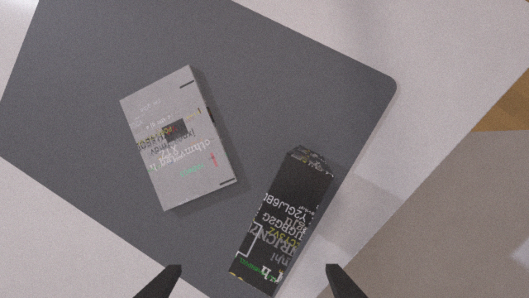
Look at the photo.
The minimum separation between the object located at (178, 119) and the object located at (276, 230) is 5.8cm.
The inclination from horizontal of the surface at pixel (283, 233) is 0°.
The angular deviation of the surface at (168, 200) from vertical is 90°.
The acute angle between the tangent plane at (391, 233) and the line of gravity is 0°.
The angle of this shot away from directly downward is 11°.
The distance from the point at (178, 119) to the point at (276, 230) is 27.4cm.
